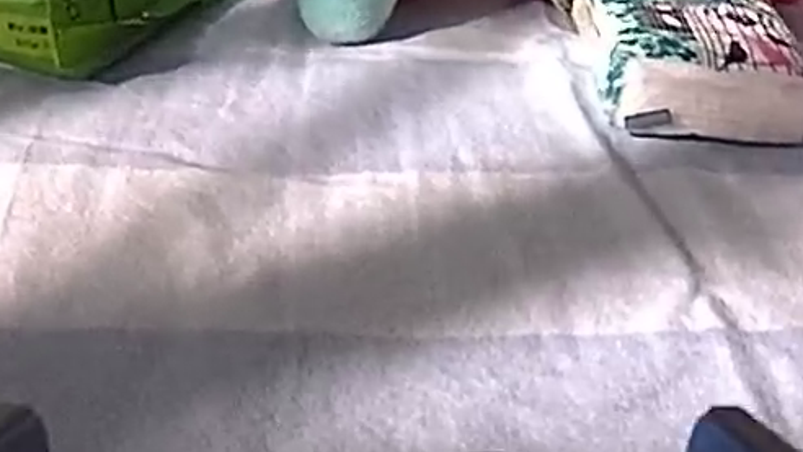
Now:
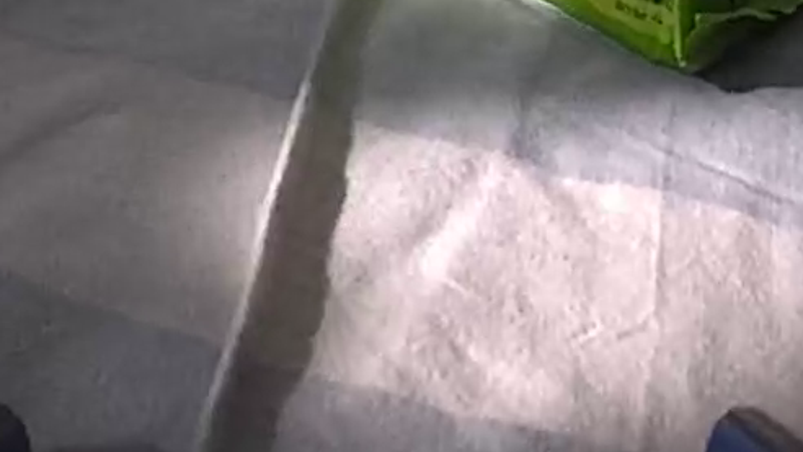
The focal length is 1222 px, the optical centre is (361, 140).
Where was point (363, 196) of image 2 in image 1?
out of view
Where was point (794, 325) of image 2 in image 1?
[108, 227]
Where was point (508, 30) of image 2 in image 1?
out of view
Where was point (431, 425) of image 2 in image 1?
out of view
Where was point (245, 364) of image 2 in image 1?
out of view
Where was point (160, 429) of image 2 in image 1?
out of view
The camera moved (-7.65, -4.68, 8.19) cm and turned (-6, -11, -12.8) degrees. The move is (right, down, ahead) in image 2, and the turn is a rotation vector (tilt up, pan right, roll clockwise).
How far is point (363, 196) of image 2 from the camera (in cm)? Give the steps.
Same point in image 1: out of view, so can't triangulate
Depth ≈ 20.9 cm
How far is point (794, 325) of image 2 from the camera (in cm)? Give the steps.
Same point in image 1: (108, 227)
Lens distortion: too large to triangulate
Depth ≈ 19.3 cm
